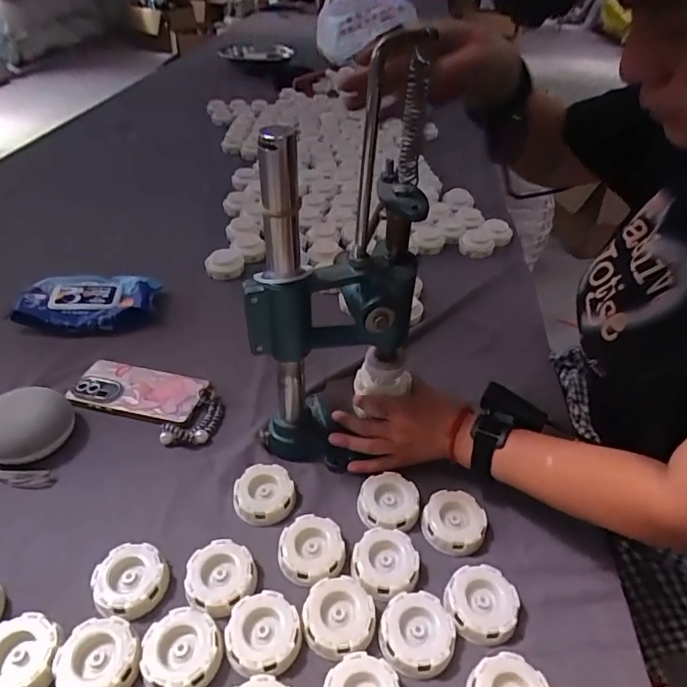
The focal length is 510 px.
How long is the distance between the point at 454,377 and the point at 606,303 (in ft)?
0.878

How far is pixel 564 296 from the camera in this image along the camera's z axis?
6.498ft

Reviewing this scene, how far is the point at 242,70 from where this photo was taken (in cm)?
160.7

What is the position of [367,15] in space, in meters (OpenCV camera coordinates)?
(0.091, -1.232, 1.922)

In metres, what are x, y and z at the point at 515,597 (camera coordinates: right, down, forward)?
(0.154, 0.227, 0.458)

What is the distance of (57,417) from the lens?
584mm

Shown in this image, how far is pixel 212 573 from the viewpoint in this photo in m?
0.474

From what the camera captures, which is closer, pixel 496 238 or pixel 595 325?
pixel 595 325

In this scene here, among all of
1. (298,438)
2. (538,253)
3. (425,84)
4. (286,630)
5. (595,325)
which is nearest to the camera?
(425,84)

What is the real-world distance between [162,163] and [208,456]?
0.748m

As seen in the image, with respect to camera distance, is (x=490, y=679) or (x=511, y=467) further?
(x=511, y=467)

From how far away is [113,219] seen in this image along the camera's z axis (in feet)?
4.321

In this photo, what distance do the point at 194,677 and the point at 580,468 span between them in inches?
14.68

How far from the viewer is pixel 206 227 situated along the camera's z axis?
136.5cm

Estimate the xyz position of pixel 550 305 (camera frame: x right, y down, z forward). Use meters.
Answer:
(0.797, -0.147, 1.971)

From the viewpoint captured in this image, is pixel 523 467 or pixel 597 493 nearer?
pixel 597 493

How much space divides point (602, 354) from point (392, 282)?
0.206 meters

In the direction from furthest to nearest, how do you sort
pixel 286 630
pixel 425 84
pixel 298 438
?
pixel 298 438 > pixel 286 630 > pixel 425 84

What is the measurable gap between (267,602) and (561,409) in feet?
1.469

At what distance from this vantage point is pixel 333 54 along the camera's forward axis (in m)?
1.840

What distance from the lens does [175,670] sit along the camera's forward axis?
16.00 inches

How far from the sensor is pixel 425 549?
0.509m

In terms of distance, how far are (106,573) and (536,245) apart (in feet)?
6.361
